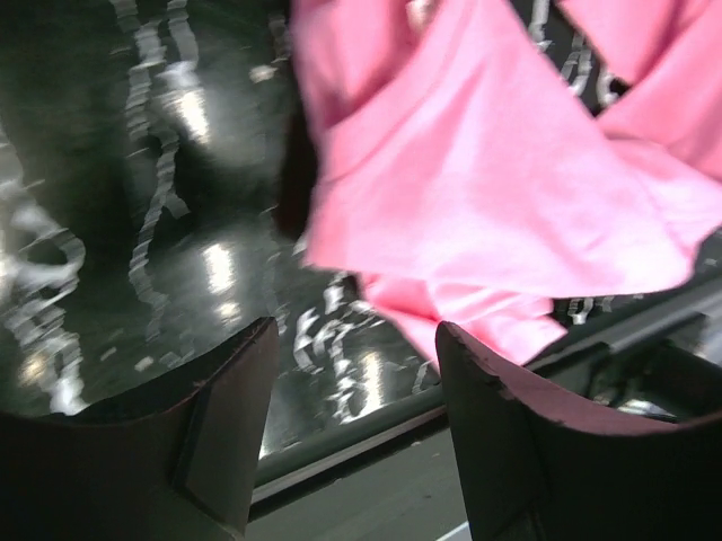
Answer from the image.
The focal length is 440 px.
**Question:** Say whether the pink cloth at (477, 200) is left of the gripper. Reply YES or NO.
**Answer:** NO

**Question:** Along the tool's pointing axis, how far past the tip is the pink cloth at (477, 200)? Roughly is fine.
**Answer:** ~0.08 m

